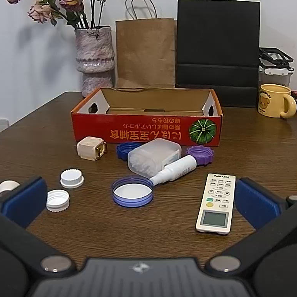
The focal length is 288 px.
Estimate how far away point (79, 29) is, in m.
0.906
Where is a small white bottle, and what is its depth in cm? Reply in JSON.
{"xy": [176, 169], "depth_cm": 48.7}
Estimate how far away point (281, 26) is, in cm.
86.5
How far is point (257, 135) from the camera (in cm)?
66.2
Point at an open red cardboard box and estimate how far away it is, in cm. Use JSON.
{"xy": [147, 130], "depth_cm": 61.9}
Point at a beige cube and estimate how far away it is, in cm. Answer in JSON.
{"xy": [91, 148], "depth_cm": 56.0}
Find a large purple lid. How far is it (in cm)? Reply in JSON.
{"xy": [132, 191], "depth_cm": 46.0}
